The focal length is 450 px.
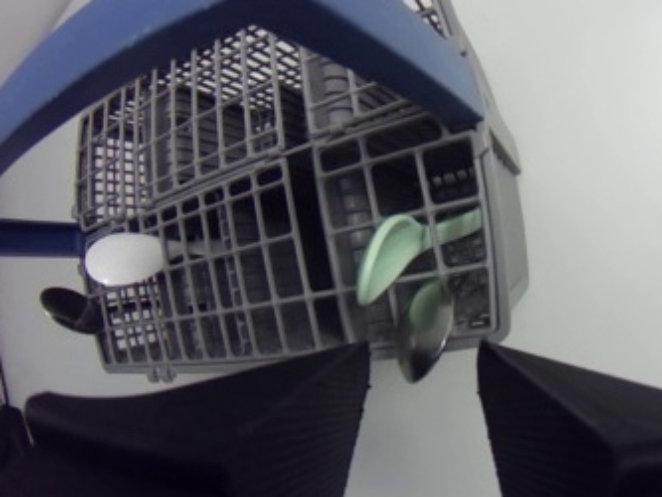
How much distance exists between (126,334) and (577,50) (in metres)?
0.284

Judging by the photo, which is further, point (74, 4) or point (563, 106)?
point (74, 4)

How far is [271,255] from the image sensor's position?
0.153 metres

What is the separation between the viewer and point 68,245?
0.210 meters

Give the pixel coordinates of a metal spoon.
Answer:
[422, 329]

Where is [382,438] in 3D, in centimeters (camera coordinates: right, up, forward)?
(2.9, -12.2, 27.2)

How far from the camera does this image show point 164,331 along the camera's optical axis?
196 mm

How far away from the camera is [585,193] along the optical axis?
209mm

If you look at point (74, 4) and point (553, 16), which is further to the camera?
point (74, 4)

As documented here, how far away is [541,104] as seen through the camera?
21.9 centimetres

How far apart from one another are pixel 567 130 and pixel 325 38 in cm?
19.2

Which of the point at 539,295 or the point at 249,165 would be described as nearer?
the point at 249,165

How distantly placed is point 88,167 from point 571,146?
25.6 cm

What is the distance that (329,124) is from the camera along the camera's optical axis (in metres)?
0.138

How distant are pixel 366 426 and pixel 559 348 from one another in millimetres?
132

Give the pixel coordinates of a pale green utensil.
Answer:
(390, 255)

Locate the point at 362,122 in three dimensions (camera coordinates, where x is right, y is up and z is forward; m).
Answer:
(0.009, 0.038, 0.132)

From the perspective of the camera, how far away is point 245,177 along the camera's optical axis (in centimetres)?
16.0

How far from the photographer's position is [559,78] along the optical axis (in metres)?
0.213
